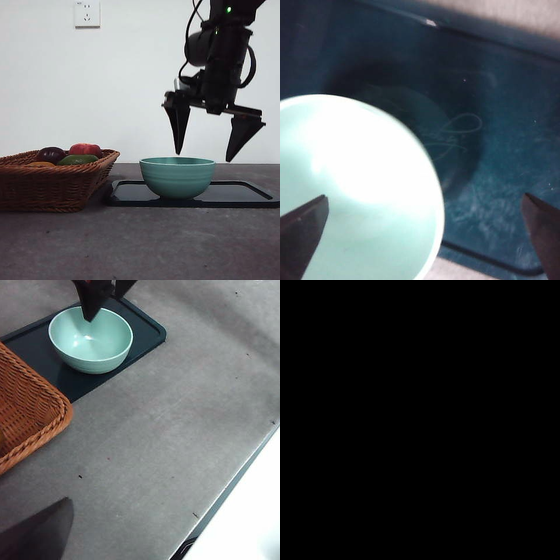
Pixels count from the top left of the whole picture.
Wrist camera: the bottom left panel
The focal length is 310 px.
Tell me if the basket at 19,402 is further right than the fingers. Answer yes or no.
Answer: no
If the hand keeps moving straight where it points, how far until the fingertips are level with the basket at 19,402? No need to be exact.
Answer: 12 inches
